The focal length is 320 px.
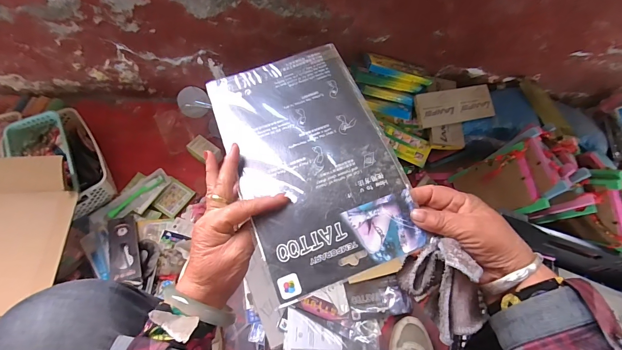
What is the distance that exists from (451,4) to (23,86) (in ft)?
3.937

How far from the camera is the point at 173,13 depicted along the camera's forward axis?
0.749 meters

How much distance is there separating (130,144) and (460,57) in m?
0.948

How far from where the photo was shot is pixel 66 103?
38.34 inches

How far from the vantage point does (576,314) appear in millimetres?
259

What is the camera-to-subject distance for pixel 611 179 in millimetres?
654

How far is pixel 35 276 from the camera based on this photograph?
65.1 centimetres

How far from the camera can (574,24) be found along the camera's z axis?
79.5cm

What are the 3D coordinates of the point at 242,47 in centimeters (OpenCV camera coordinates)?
(-17.7, -33.0, 83.1)

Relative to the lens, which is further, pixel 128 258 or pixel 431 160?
pixel 431 160

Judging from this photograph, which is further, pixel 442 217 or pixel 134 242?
pixel 134 242

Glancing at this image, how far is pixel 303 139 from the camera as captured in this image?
35.8 centimetres

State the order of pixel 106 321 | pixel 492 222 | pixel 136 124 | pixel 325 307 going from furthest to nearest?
pixel 136 124 → pixel 325 307 → pixel 106 321 → pixel 492 222

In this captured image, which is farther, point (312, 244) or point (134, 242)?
point (134, 242)

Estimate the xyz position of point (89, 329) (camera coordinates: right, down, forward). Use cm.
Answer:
(-21.3, 14.8, 30.9)

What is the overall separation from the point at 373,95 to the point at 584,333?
2.125 ft

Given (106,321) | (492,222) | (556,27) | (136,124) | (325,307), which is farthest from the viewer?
(136,124)

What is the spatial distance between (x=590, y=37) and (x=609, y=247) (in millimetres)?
530

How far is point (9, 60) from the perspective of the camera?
2.849ft

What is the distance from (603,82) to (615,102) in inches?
3.77

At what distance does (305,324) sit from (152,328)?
1.503 ft

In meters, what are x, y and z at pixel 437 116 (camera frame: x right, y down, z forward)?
(0.330, -0.153, 0.836)

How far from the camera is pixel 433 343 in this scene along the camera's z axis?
28.22 inches
